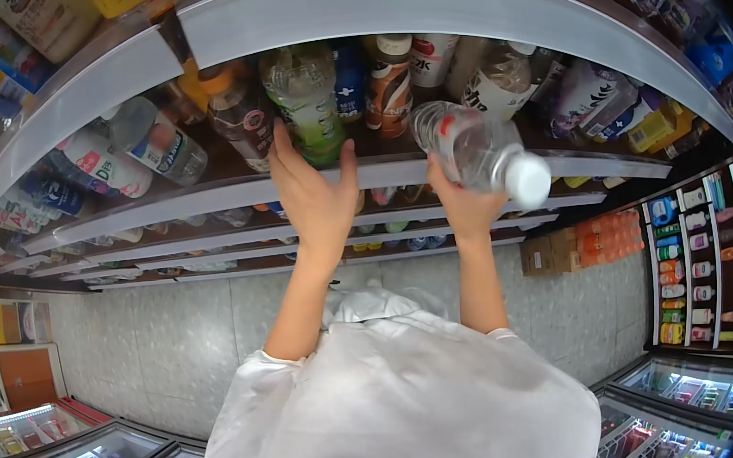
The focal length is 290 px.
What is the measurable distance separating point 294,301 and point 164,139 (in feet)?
0.827

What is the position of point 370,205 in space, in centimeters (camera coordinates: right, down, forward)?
(0.9, -5.6, 67.0)

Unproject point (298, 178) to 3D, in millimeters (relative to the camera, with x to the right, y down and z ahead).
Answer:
(-63, -47, 259)

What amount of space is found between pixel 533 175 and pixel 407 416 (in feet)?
0.677

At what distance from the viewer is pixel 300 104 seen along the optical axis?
225 millimetres

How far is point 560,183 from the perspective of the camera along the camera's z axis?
0.740 metres

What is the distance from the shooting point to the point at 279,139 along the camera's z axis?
0.254 m

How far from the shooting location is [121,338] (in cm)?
140.7

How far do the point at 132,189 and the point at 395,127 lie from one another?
39.6 centimetres

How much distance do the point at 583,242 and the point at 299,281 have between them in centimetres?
117.9

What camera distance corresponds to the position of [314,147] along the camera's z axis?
32.3 cm

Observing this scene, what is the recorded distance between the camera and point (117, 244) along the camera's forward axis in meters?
0.671

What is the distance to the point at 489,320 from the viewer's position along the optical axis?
1.136 feet

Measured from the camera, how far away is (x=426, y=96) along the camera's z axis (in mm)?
390

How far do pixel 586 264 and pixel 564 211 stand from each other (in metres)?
0.247

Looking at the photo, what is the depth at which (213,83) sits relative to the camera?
0.182 meters

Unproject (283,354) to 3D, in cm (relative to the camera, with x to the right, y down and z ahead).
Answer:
(-10.9, 16.8, 34.5)
